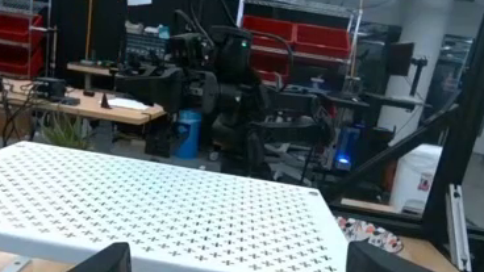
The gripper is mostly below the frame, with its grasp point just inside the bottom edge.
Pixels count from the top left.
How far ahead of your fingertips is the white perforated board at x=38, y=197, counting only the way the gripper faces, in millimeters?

about 186 millimetres

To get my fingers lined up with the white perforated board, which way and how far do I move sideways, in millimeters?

129 millimetres left

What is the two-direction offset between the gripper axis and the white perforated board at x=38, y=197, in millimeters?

129 millimetres left, 52 millimetres down

